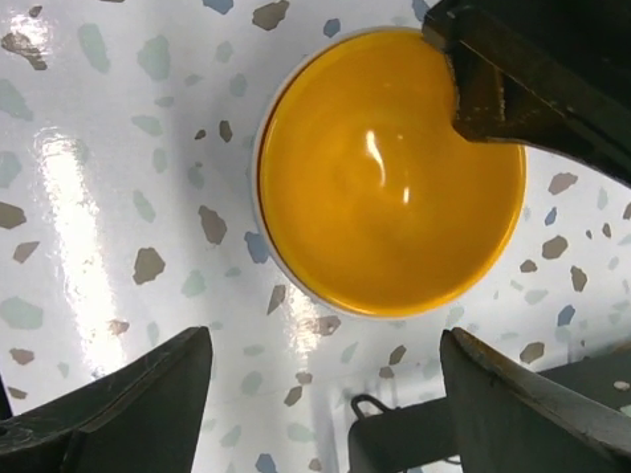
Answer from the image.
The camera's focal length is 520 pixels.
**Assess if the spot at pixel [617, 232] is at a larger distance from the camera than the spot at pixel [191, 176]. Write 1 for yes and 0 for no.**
1

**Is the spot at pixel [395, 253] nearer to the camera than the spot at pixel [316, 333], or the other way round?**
the spot at pixel [395, 253]

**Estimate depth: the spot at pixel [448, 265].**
23.0 cm

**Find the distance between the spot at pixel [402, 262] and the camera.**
24.1 cm

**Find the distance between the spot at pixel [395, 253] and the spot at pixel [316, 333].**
8.0 cm

